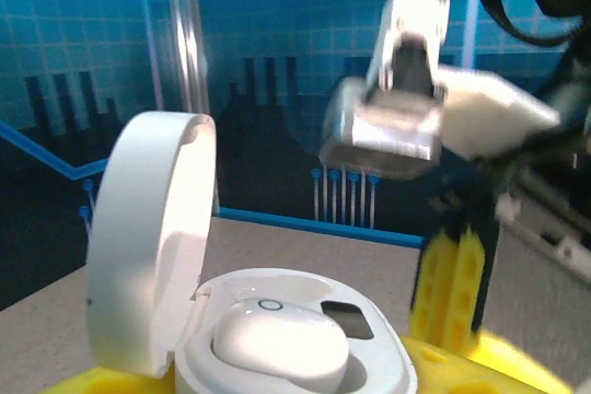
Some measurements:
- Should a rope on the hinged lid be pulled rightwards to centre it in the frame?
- Yes.
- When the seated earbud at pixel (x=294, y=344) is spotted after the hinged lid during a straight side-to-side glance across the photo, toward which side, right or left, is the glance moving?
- Right.
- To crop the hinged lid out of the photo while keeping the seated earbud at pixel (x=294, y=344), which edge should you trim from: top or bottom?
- Top.
